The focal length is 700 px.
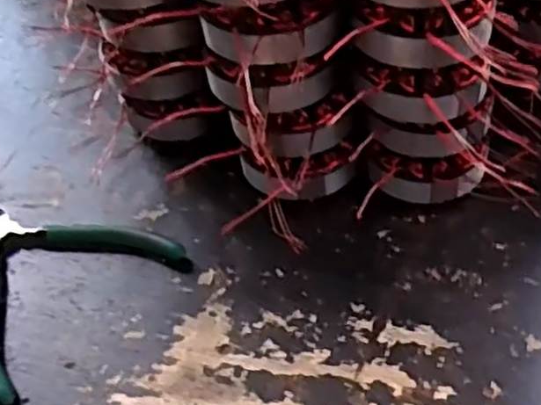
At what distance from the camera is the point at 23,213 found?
0.52m

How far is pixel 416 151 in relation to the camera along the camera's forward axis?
45.0 cm

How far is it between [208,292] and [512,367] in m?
0.19

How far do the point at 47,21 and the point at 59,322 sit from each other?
0.35 m

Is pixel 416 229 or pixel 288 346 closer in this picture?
pixel 288 346

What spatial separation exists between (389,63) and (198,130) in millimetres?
194

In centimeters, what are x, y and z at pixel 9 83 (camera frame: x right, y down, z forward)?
(-21.7, -10.1, 62.0)

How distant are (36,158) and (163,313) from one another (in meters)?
0.18

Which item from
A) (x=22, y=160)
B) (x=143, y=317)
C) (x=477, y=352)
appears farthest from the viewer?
(x=22, y=160)

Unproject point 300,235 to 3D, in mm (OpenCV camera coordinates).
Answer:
(22, 22, 478)

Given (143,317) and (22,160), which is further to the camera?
(22,160)

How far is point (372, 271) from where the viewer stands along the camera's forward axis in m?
0.45

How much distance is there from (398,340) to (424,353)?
1.7 centimetres

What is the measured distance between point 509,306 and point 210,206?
0.22m

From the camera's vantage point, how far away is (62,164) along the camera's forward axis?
0.55 meters

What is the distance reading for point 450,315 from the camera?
42.0cm

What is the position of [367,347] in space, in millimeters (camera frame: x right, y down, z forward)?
(59, 86, 415)

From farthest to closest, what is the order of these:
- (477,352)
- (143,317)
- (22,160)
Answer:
(22,160)
(143,317)
(477,352)

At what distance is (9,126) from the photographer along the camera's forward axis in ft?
1.91

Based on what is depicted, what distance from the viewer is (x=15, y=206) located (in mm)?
523

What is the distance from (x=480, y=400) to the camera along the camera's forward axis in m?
0.38

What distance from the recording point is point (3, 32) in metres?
0.67
